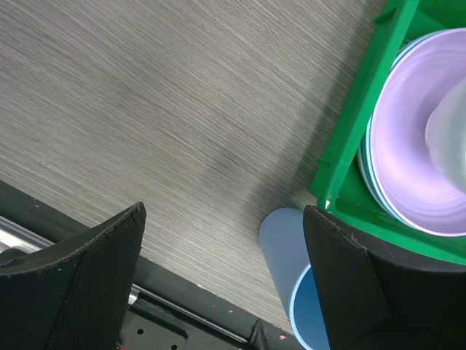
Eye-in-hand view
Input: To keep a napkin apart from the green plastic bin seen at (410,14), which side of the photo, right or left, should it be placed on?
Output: left
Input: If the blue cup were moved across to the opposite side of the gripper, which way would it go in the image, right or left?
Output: left
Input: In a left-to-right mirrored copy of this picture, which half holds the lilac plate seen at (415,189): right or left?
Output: left
